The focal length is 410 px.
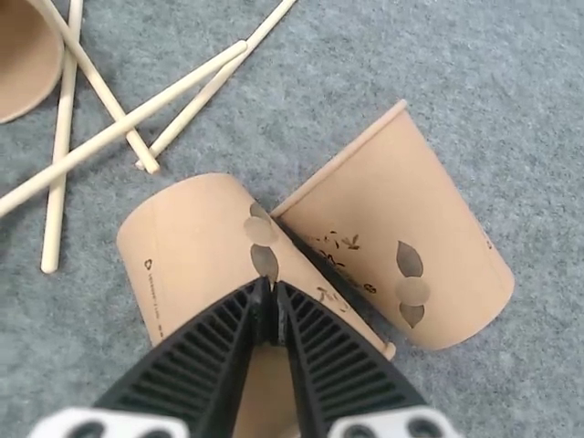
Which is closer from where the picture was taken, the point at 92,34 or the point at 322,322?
the point at 322,322

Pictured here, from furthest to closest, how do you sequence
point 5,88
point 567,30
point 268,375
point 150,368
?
point 567,30
point 5,88
point 268,375
point 150,368

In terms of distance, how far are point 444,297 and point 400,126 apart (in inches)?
2.60

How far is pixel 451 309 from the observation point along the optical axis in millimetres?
156

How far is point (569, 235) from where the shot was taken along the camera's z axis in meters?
0.259

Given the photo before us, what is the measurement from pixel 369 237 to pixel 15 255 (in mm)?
139

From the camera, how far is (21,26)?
17.7 cm

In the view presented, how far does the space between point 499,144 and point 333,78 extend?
0.387 ft

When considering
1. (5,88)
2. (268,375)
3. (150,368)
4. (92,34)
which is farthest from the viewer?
(92,34)

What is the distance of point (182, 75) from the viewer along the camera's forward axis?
21.6 cm

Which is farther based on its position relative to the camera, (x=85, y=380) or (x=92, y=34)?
(x=92, y=34)

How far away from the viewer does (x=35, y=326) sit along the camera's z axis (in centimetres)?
15.7

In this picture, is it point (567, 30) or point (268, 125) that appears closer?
point (268, 125)

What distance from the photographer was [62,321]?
0.526 feet

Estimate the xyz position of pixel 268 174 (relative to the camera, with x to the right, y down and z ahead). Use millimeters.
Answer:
(-17, -23, 211)

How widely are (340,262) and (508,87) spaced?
215 mm

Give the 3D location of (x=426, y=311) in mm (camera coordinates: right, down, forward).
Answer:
(48, 35, 158)

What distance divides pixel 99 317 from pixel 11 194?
0.194 feet

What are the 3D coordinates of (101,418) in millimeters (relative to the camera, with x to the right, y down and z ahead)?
(-35, 35, 72)

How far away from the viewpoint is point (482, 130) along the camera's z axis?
10.62 inches

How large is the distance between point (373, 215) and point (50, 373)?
0.133m

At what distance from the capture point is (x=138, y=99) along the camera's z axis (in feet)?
0.669

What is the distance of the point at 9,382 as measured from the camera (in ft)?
0.486
